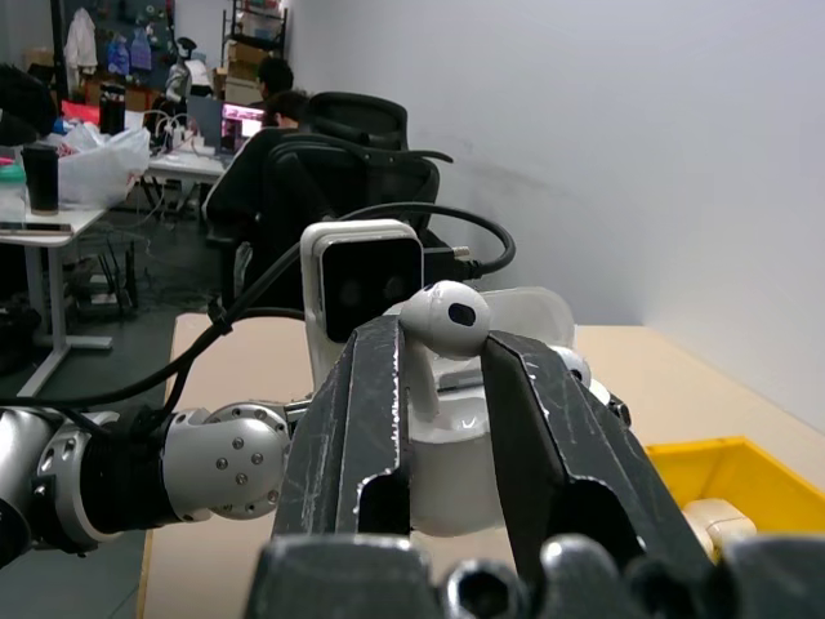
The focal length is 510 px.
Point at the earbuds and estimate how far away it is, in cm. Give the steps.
Location: (445, 319)
Edge pixels: (430, 349), (463, 283)
Apparent span = sqrt((463 - 430)^2 + (349 - 283)^2) = 74 px
Physical span: about 1.5 cm
Distance from the camera = focal length * physical span / apparent span = 510 * 1.5 / 74 = 10.3 cm
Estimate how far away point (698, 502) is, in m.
0.45
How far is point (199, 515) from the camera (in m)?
0.25
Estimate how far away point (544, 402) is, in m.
0.07
